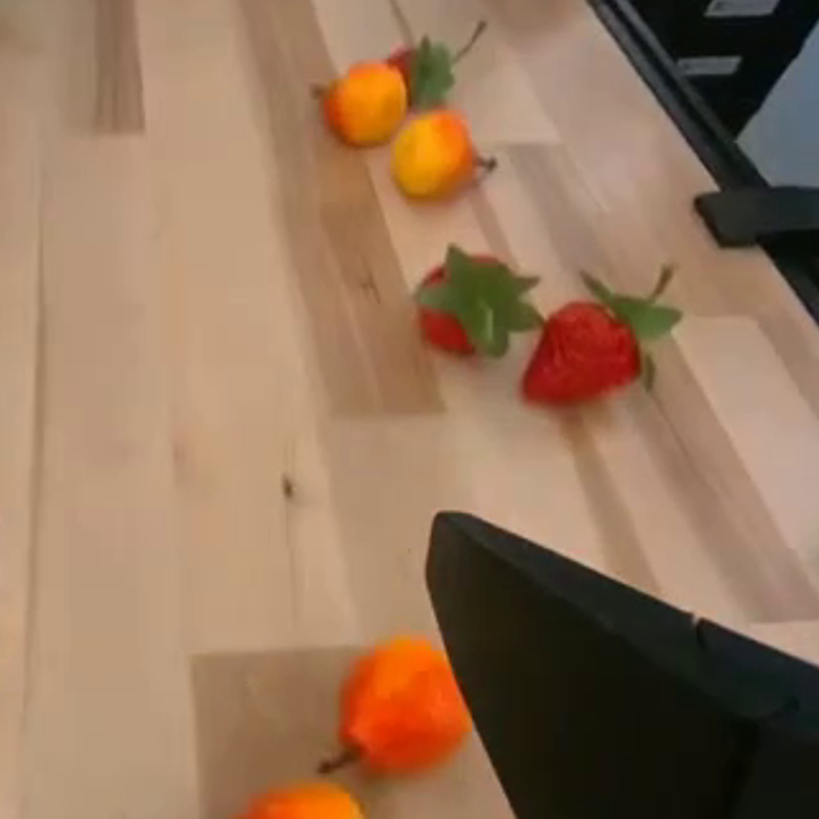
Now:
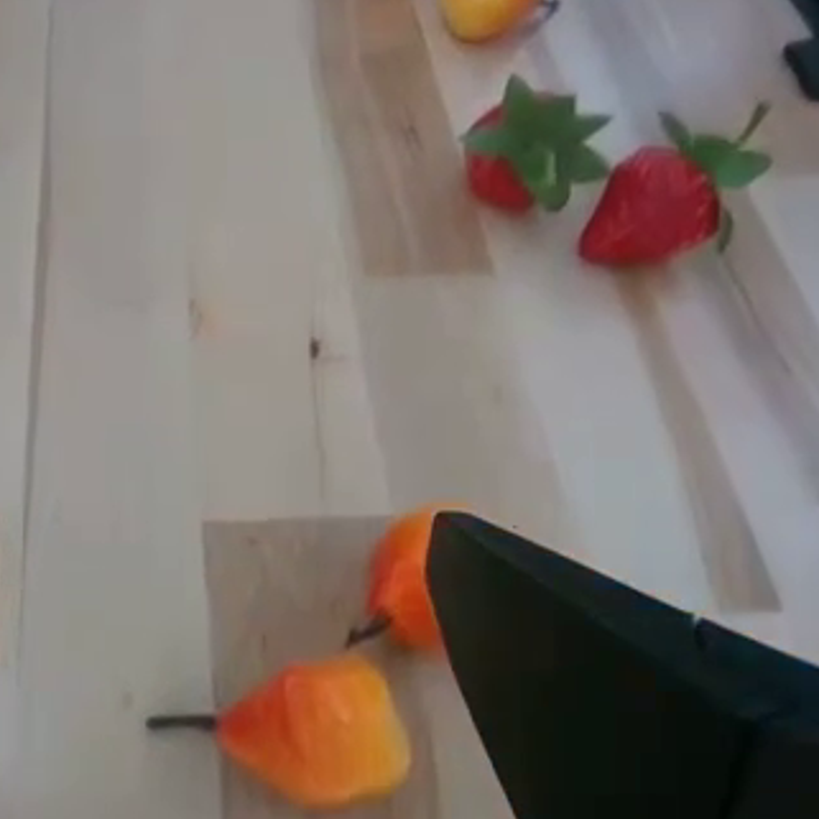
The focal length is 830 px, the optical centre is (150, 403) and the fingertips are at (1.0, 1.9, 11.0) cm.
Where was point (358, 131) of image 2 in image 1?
[320, 280]
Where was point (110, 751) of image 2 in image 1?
out of view
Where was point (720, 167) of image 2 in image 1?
[638, 320]
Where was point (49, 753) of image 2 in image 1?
out of view
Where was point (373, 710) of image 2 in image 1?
out of view
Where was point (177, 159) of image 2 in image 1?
[159, 312]
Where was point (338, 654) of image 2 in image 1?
[313, 781]
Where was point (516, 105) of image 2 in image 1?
[457, 268]
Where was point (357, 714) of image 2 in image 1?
out of view
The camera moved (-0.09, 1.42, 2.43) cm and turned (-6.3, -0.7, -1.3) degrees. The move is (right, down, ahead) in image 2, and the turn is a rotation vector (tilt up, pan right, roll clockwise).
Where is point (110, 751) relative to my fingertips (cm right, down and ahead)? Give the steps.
Match in image 1: out of view, so can't triangulate
Estimated depth ≈ 17.5 cm
Right of the camera = (x - centre x) × depth / focal length = (110 - 150) × 17.5 / 830 = -0.8 cm
Down from the camera = (y - centre y) × depth / focal length = (751 - 403) × 17.5 / 830 = 7.3 cm
Offset = (right, down, depth) - fingertips = (-0.8, 7.3, 17.5) - (1.0, 1.9, 11.0) = (-1.8, 5.4, 6.5) cm
Between the fingers? no
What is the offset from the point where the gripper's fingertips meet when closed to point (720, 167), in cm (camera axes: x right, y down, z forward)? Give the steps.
Match in image 1: (638, 320)
Lens distortion: small
Corrected for the turn = (638, 320) rotated by (6.3, 0.7, 1.3) degrees = (663, 237)
Disparity in y = 237 - 167 = 70 px
Pixels from centre = 237 - 403 = -166 px
Depth = (focal length × move down - pixels from centre × move ahead) / disparity = (830 × 1.42 - (-166) × 2.43) / 70 = (1178.6 - (-403.38)) / 70 = 1581.98 / 70 = 22.6 cm
Right of the camera ≈ 15.8 cm
Down from the camera ≈ -6.5 cm
Offset = (right, down, depth) - fingertips = (15.8, -6.5, 22.6) - (1.0, 1.9, 11.0) = (14.8, -8.4, 11.6) cm
Between the fingers? no
